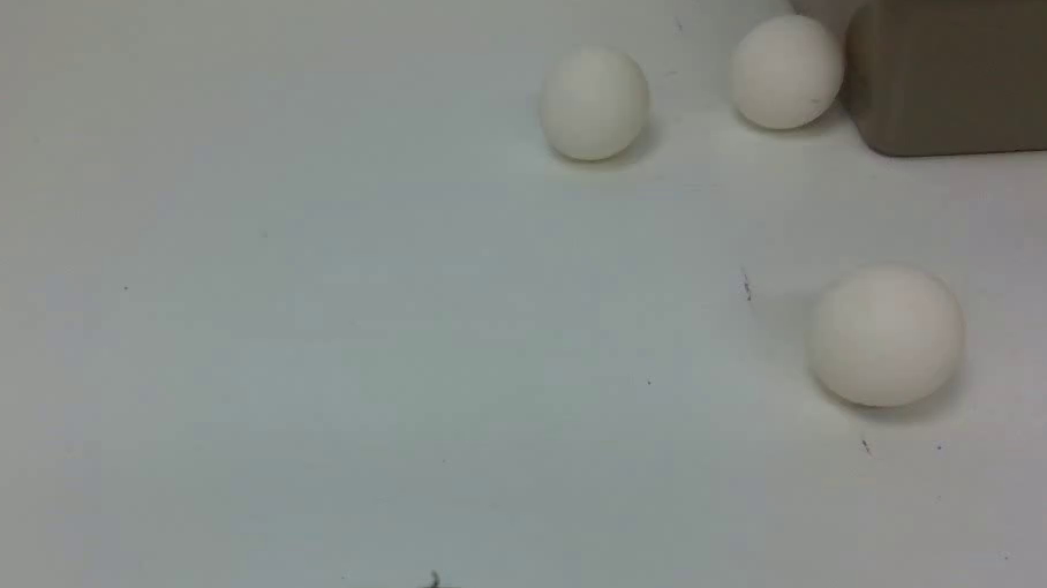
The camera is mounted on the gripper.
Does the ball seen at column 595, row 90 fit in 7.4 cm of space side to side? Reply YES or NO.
YES
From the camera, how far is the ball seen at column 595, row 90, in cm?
Close to 36.9 cm.
